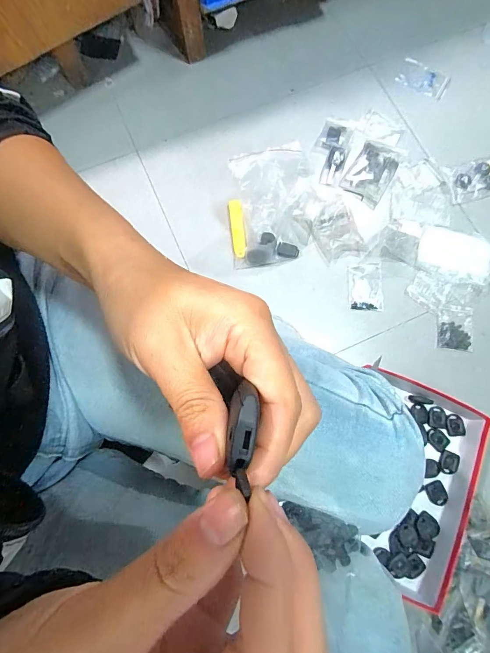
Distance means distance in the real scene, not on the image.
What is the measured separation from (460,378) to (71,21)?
978 millimetres

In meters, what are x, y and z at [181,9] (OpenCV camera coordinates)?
(-0.134, -0.667, 0.726)

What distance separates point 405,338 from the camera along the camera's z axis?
67.6 cm

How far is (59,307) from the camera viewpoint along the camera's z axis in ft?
0.96

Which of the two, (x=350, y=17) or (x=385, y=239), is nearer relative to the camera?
(x=385, y=239)

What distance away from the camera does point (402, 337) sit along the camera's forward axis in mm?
676

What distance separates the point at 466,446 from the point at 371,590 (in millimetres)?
519

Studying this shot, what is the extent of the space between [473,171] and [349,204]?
0.940 feet

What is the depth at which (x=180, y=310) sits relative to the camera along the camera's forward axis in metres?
0.14

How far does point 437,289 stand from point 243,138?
526 millimetres

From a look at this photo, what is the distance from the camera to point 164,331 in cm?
13.4

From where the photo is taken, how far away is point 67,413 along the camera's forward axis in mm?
291

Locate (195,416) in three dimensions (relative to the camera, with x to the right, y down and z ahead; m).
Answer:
(-0.018, 0.033, 0.126)

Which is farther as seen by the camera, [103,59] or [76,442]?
[103,59]

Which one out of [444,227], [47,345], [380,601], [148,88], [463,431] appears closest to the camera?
[380,601]

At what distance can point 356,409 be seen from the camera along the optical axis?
0.25 m

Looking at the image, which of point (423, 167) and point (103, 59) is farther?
point (103, 59)

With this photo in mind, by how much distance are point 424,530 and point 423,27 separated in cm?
109.5

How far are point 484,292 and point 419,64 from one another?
56.7cm

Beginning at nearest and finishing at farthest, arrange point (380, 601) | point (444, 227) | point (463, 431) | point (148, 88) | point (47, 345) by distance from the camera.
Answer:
point (380, 601)
point (47, 345)
point (463, 431)
point (444, 227)
point (148, 88)

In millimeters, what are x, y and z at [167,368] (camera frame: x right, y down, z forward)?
(-29, 16, 130)

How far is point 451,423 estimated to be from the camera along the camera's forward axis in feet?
2.07

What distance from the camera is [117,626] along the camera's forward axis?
0.09m
